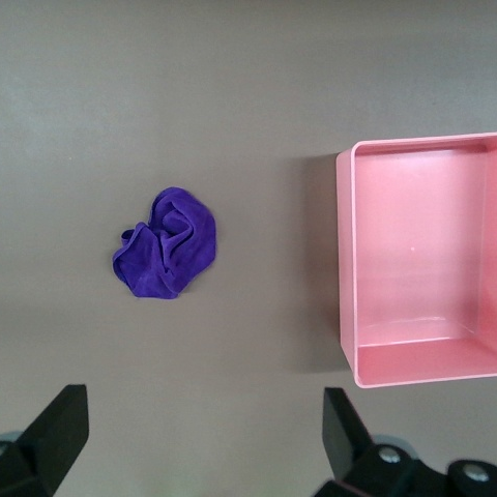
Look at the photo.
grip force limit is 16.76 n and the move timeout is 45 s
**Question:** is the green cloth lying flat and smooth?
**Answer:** the cloth is actually purple, and it's crumpled up rather than flat.

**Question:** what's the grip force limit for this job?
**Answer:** the grip force limit is 16.76 n.

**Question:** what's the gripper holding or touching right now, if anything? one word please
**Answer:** nothing

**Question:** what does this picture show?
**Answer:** a crumpled purple cloth and an empty pink bin sit on a plain grey surface, with two black gripper fingers at the bottom edge.

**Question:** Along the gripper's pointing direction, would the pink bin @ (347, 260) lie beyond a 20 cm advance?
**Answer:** yes

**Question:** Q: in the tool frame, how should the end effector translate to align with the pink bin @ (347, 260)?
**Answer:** 16.2 cm to the right and 0.3 cm up

